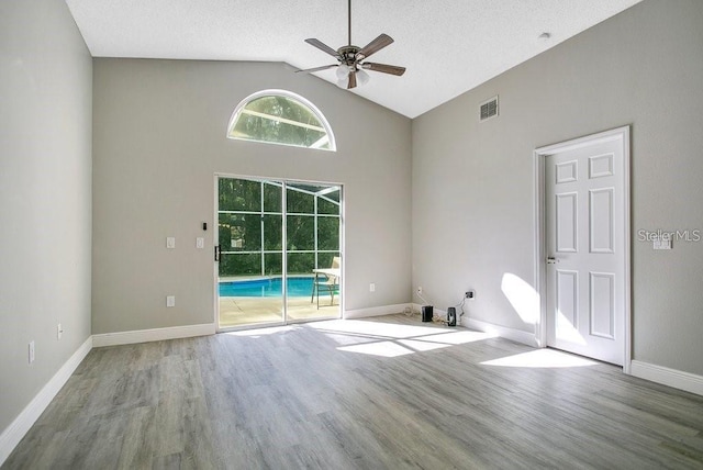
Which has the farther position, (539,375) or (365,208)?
(365,208)

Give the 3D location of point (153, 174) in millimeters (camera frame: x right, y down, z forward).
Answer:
(-2469, -759, 4574)

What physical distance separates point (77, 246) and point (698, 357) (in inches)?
223

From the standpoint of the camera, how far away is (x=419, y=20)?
3840 millimetres

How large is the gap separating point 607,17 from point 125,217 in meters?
5.58

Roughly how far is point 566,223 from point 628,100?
1310 millimetres

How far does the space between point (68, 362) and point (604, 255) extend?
5.25 m

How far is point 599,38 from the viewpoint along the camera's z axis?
3.60 m

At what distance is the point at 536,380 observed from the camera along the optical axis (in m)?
3.26

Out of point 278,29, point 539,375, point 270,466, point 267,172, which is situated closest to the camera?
point 270,466

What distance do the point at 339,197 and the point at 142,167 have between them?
274 centimetres

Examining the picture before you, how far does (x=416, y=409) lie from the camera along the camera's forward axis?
2.70 m

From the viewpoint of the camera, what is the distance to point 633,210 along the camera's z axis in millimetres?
3336

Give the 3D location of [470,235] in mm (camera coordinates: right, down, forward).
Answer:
(1671, 8, 5148)

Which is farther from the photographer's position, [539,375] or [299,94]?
[299,94]

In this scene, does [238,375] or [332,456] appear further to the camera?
[238,375]

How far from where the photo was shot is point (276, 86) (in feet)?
17.3

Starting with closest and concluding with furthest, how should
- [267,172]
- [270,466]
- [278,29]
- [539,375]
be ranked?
[270,466] → [539,375] → [278,29] → [267,172]

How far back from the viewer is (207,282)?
4832mm

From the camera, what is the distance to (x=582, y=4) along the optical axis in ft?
10.9

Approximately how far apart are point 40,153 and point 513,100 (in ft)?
15.7

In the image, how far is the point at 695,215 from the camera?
2.94 m

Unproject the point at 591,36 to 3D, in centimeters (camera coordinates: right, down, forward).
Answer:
(239, -198, 366)
